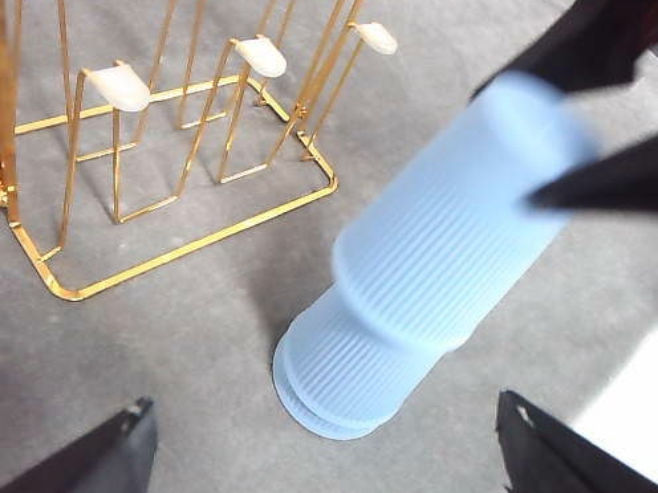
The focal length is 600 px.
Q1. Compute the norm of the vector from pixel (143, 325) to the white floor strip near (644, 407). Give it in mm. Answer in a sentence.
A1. The real-world distance between pixel (143, 325) and the white floor strip near (644, 407) is approximately 390 mm.

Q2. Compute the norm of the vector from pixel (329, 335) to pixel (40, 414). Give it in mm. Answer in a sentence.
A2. The real-world distance between pixel (329, 335) and pixel (40, 414) is approximately 155 mm.

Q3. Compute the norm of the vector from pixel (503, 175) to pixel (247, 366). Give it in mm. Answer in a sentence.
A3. The real-world distance between pixel (503, 175) and pixel (247, 366) is approximately 208 mm.

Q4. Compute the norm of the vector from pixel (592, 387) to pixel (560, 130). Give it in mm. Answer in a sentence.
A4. The real-world distance between pixel (592, 387) and pixel (560, 130) is approximately 305 mm.

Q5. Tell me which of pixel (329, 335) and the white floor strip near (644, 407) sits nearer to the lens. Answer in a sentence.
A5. Of pixel (329, 335) and the white floor strip near (644, 407), the one in front from the camera's view is pixel (329, 335).

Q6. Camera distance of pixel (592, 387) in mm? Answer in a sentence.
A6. Measured from the camera, pixel (592, 387) is 471 mm away.

